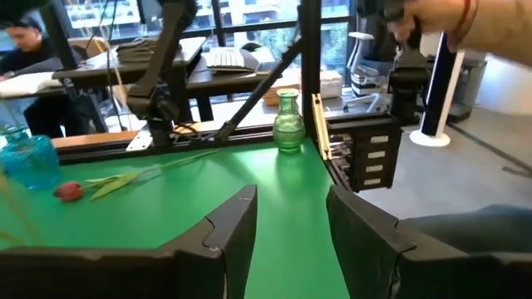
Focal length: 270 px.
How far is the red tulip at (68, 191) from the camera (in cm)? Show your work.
Physical size ~ 4.6 cm
Opposite edges: (54, 193), (80, 190)
Size in the image = sqrt((80 - 54)**2 + (193 - 190)**2) = 26 px
Distance from the camera = focal length * physical size / size in the image = 270 * 4.6 / 26 = 47.8 cm
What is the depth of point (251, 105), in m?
0.611
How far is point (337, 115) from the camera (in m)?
0.727
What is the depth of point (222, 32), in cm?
317.4
